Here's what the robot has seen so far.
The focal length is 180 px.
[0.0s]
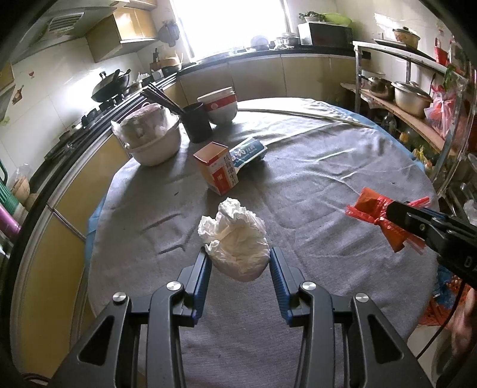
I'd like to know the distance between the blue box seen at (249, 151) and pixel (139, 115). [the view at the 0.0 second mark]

~29.6 cm

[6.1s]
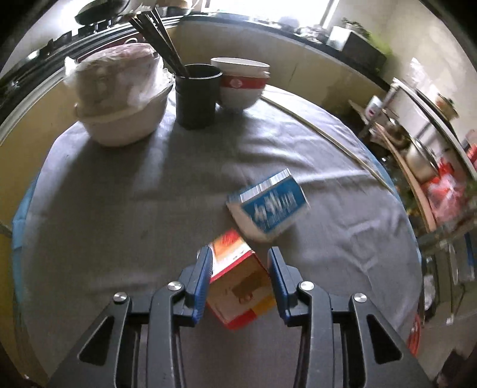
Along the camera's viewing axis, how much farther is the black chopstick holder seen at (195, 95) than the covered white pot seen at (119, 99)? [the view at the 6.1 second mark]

~8.0 cm

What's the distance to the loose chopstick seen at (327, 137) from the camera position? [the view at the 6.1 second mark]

~39.0 cm

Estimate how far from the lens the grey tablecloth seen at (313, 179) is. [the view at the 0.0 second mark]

~31.5 cm

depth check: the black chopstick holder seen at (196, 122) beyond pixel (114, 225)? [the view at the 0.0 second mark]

yes

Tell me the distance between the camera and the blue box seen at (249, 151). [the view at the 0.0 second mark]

~34.9 cm

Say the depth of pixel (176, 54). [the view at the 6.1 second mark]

~20.3 cm

